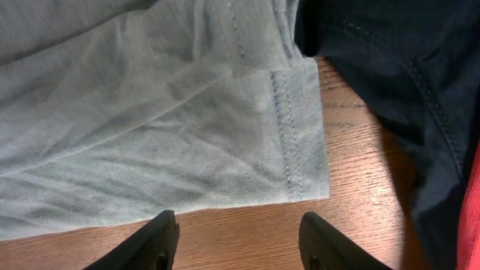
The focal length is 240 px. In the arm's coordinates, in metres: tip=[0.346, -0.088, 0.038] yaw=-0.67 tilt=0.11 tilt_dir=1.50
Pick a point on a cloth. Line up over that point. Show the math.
Cloth: at (160, 112)
Where the gripper would land: (243, 168)
Gap right in the picture: about -0.045 m
Gap up in the picture: about 0.032 m
Picture right, in the arm's axes = (cos(yaw), sin(yaw)) = (cos(-0.67), sin(-0.67)) = (0.784, -0.621)
Picture up, in the arm's axes = (-sin(yaw), cos(yaw)) = (0.621, 0.784)
Move = gap right * picture right + gap up * picture up = -0.045 * (0.784, -0.621) + 0.032 * (0.621, 0.784) = (-0.015, 0.053) m
Target = tip + move = (0.346, -0.088) + (-0.015, 0.053) = (0.331, -0.035) m
Distance to move = sqrt((-0.015)^2 + 0.053^2) = 0.055 m
Lined up to begin with (within 0.02 m)? 0.055 >= 0.02, so no
